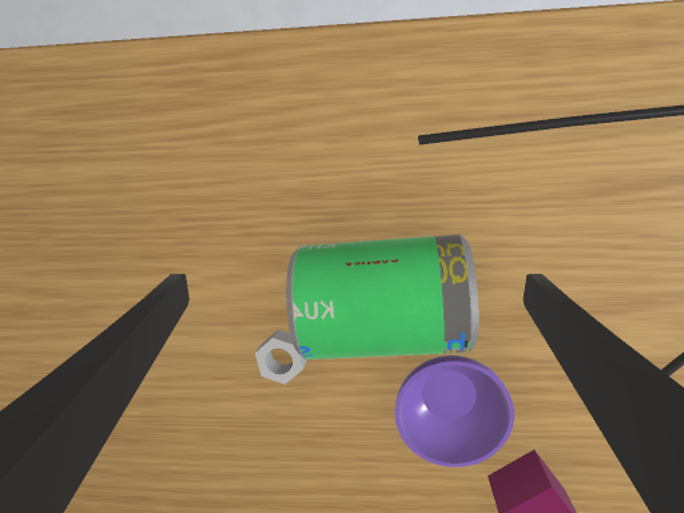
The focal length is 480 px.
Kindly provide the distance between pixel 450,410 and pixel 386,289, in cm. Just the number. 14
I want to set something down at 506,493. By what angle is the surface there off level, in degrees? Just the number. 90
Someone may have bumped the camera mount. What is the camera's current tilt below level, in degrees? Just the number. 76
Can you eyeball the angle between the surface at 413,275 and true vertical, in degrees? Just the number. 55
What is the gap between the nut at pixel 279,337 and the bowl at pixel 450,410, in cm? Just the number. 7
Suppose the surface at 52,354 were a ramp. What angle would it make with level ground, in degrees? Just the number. 0
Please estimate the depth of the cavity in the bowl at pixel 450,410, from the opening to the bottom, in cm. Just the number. 3
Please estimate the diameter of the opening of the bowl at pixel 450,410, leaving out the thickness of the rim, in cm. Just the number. 7
